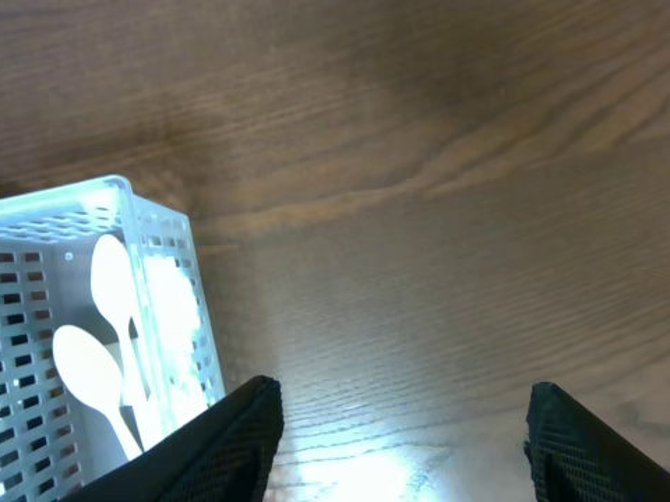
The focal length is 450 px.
how far is the white basket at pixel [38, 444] off the gripper centerline, left or right? Answer in cm. No need to be exact.
Answer: Left 23 cm
Sideways, where's the spoon at pixel [85, 363] compared to the fingertips? Answer in cm. No need to be exact.
Answer: Left 21 cm
Moving forward 30 cm along where it's aimed, does the hand stay short of the white basket? Yes or no?
Answer: No
